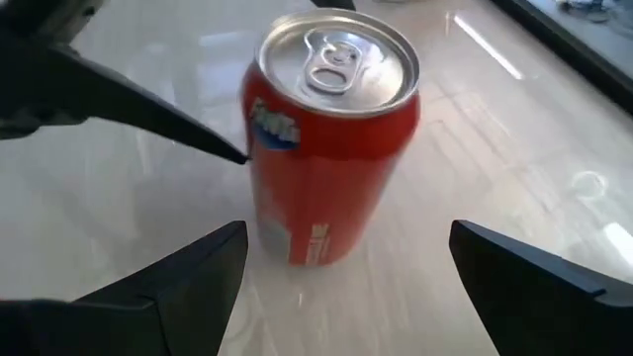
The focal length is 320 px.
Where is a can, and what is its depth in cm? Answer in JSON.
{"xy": [330, 98], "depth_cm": 10.5}
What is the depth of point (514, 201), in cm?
23.5
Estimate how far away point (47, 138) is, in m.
0.22
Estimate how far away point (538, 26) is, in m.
0.36
